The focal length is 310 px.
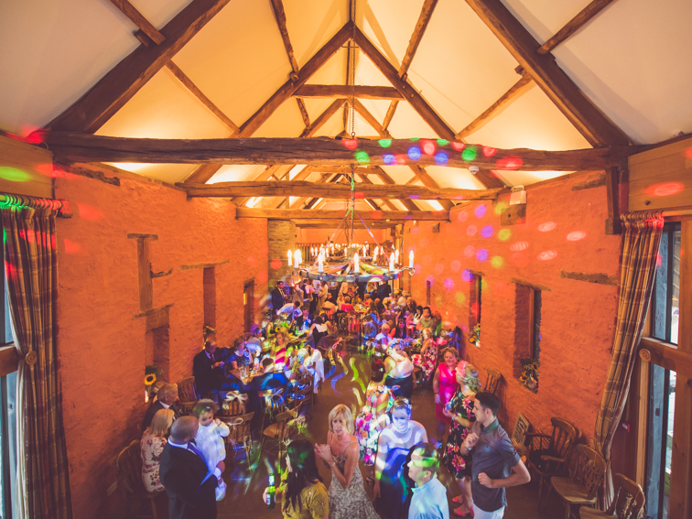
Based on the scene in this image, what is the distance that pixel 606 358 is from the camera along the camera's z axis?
3.35m

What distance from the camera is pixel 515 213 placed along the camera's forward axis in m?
5.16

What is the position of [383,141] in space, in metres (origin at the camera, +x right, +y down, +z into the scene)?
(0.41, -1.28, 3.36)

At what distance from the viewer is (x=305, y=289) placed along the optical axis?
436 inches

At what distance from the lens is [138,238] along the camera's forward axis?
4.51 metres

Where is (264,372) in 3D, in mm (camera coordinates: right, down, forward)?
(-1252, 1753, 4869)

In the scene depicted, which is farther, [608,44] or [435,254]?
[435,254]

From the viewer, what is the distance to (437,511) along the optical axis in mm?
2437

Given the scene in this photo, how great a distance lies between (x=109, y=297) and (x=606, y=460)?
5876mm

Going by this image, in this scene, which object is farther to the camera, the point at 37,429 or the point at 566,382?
the point at 566,382

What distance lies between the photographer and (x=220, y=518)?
3.55m

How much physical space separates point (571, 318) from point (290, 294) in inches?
362

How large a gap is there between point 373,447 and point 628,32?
501 centimetres

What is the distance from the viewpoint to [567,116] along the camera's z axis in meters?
3.22

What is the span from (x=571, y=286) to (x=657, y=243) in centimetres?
123

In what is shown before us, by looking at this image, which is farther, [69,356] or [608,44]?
[69,356]

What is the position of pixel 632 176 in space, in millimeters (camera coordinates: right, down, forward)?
(2925, -848, 3087)

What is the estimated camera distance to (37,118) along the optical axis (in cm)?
288

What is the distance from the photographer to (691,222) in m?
2.61

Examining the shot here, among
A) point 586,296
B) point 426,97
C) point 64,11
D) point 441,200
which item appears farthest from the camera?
point 441,200

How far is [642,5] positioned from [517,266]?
12.0 ft

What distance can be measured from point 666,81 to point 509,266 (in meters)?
3.41

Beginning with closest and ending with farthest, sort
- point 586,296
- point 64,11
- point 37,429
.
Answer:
point 64,11 < point 37,429 < point 586,296
